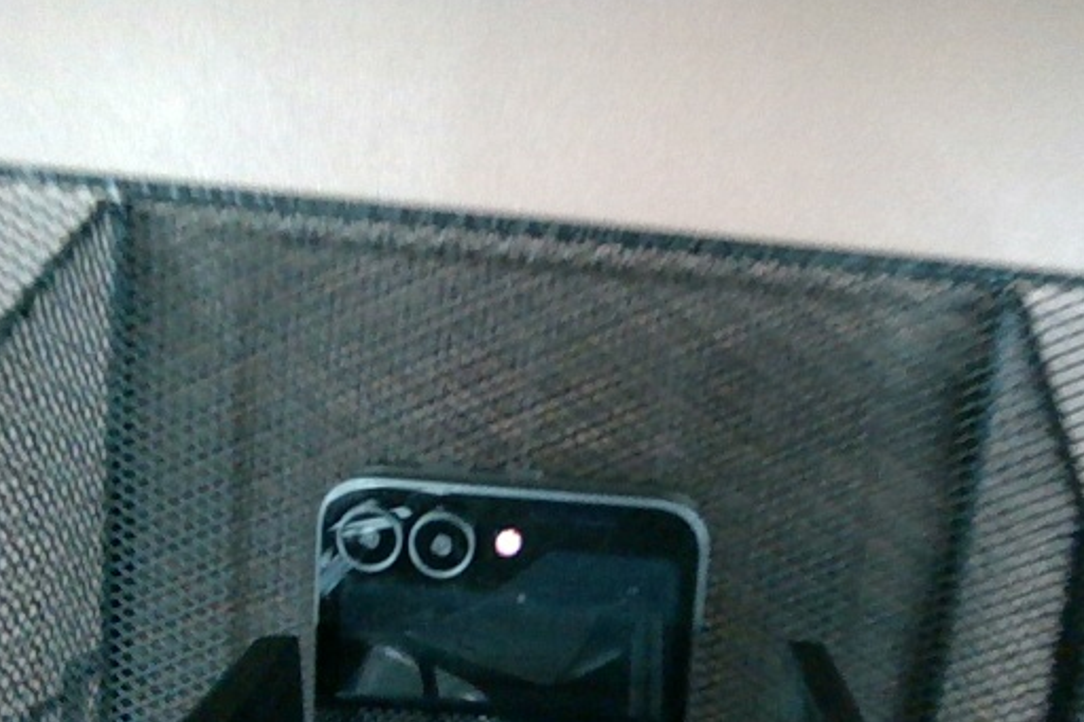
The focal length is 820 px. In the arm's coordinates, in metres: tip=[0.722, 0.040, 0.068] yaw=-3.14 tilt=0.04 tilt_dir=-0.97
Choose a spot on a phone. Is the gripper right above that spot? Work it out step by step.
Phone: pixel (509, 625)
Going straight down, the gripper lands at: (548, 661)
Gap right in the picture ≈ -0.006 m
Gap up in the picture ≈ 0.013 m
Picture right, in the arm's axes = (cos(yaw), sin(yaw)) = (cos(-3.14), sin(-3.14)) = (-1.000, -0.002)
Picture up, in the arm's axes = (-sin(yaw), cos(yaw)) = (0.002, -1.000)
Move = gap right × picture right + gap up × picture up = -0.006 × (-1.000, -0.002) + 0.013 × (0.002, -1.000) = (0.006, -0.013) m
Goal = tip + move = (0.722, 0.040) + (0.006, -0.013) = (0.728, 0.027) m
Length of the move = √(0.006² + (-0.013)²) = 0.014 m
Lined up (within 0.02 m)? 0.014 < 0.02, so yes
